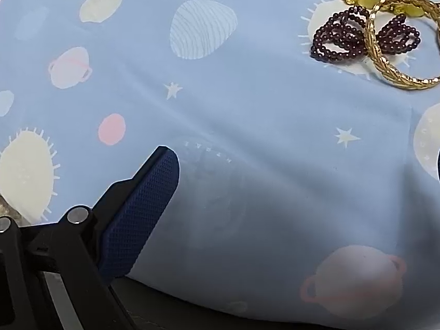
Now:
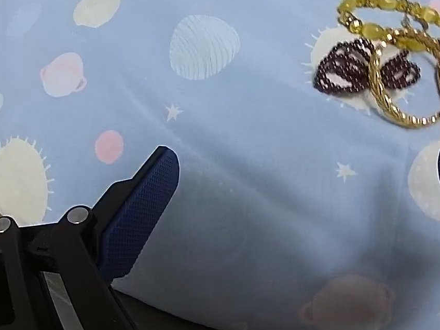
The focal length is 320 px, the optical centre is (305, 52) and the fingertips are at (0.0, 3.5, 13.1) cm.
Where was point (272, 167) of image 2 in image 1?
[270, 136]
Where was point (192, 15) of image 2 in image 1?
[191, 0]
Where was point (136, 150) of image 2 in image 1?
[137, 128]
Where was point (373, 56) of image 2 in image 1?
[368, 21]
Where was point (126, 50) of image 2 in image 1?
[128, 39]
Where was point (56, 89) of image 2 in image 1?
[63, 81]
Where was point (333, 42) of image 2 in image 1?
[329, 14]
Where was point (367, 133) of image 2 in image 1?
[367, 98]
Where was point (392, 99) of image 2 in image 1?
[392, 63]
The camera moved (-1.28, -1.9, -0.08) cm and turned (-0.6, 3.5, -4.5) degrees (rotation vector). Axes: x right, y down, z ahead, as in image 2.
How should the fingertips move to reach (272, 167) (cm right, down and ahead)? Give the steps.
In image 1: (270, 136)
Lens distortion: too large to triangulate
Depth by eye ≈ 14.7 cm
Right of the camera ≈ -1.6 cm
Down from the camera ≈ 5.6 cm
From the fingertips = (right, down, depth) - fingertips = (-1.6, 5.6, 14.7) - (0.0, 3.5, 13.1) = (-1.6, 2.1, 1.6) cm
Between the fingers? no
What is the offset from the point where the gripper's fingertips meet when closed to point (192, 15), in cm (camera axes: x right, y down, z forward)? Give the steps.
In image 1: (191, 0)
Lens distortion: small
Corrected for the turn = (191, 0) rotated by (0.6, -3.5, 4.5) degrees = (173, -15)
Shift in y = -15 - 15 = -30 px
Pixels from centre = -15 - 52 = -67 px
Depth = (focal length * move down - pixels from centre * move ahead) / shift = (320 * (-1.9) - (-67) * (-0.08)) / (-30) = (-608 - 5.36) / (-30) = -613.36 / (-30) = 20.4 cm
Right of the camera ≈ -7.6 cm
Down from the camera ≈ -2.5 cm
From the fingertips = (right, down, depth) - fingertips = (-7.6, -2.5, 20.4) - (0.0, 3.5, 13.1) = (-7.6, -6.0, 7.3) cm
Between the fingers? no
